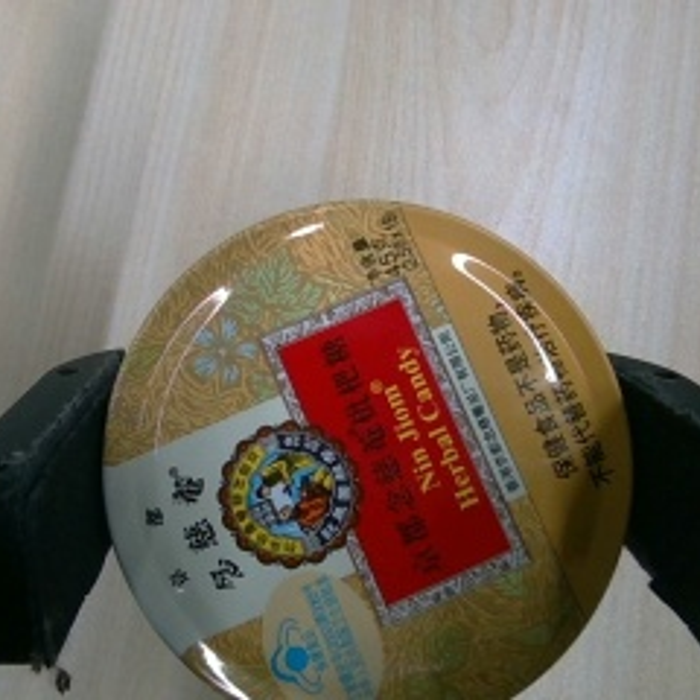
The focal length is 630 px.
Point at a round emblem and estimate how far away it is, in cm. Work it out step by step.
Pixel: (290, 494)
Opposite edges: (272, 428), (302, 562)
Apparent span = √((302 − 272)² + (562 − 428)²) = 137 px
True span ≈ 1.7 cm
Depth = focal length × true span ÷ apparent span = 630 × 1.7 ÷ 137 = 7.8 cm
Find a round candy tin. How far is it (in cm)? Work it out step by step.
Pixel: (366, 473)
Opposite edges: (109, 449), (628, 449)
Apparent span = 628 − 109 = 519 px
True span ≈ 6.6 cm
Depth = focal length × true span ÷ apparent span = 630 × 6.6 ÷ 519 = 8.0 cm
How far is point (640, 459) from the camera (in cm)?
8.3
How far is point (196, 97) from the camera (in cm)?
14.7
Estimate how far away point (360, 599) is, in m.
0.08
